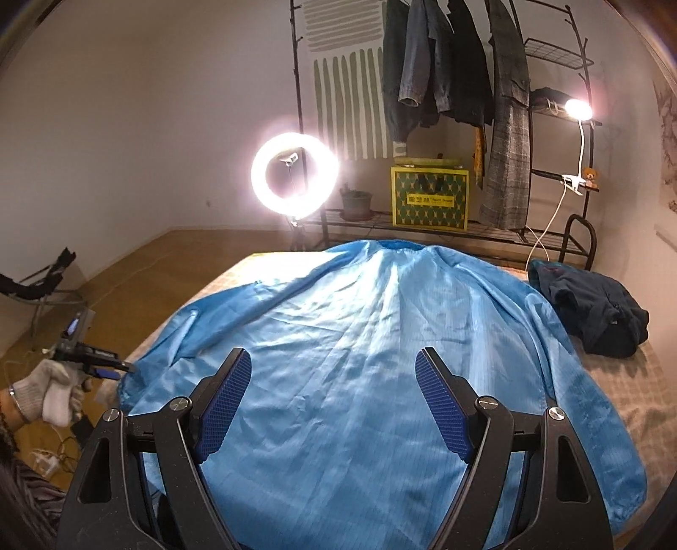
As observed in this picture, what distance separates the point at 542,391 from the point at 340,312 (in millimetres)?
373

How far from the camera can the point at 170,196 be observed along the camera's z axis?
84.91 inches

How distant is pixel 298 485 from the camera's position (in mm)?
210

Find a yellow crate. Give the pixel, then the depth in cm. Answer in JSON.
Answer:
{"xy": [430, 197], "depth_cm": 98.9}

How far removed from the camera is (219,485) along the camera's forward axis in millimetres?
208

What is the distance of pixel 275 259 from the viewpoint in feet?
2.46

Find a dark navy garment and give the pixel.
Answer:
(593, 313)

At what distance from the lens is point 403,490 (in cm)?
19.3

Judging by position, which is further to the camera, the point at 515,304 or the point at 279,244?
the point at 279,244

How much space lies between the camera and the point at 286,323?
0.47 metres

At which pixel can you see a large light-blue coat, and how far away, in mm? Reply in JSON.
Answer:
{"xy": [360, 339], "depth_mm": 409}

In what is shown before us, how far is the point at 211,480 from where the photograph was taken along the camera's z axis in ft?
0.69

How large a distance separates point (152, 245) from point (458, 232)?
2.38m

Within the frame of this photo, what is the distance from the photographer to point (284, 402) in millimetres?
318

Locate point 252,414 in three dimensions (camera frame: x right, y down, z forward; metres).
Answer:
(-0.105, 0.179, 0.302)

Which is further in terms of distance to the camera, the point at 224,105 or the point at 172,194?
the point at 172,194

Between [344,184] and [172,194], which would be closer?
[344,184]

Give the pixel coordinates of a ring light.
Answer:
[294,174]

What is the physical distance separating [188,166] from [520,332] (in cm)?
252.6

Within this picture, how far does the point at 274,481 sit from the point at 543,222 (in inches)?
66.25

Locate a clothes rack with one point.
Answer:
[590, 240]

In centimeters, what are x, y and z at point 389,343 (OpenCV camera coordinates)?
(9.1, 9.8, 38.9)
